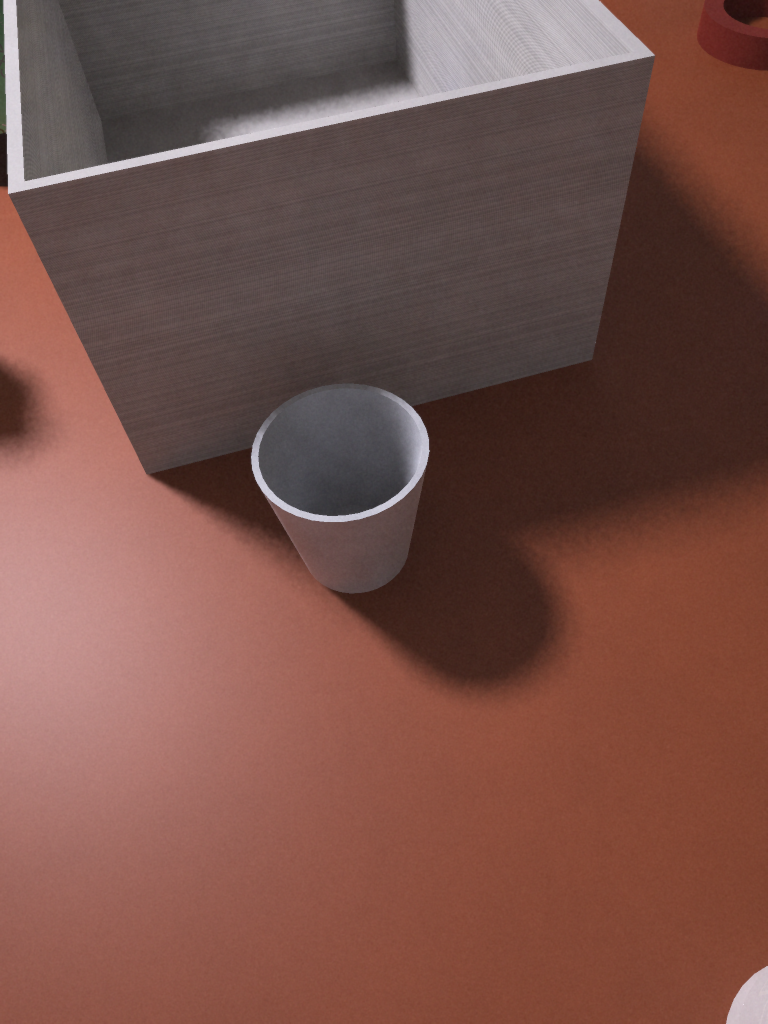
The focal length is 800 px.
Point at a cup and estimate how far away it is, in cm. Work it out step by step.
Location: (342, 475)
Endpoints: (304, 392), (404, 561)
Size in pixels = sqrt((404 - 304)**2 + (561 - 392)**2) = 196 px
Real size ~ 9.1 cm
Distance = focal length * real size / size in pixels = 800 * 9.1 / 196 = 37.1 cm
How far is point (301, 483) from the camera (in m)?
0.383
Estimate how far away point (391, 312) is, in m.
0.395
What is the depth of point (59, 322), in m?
0.513
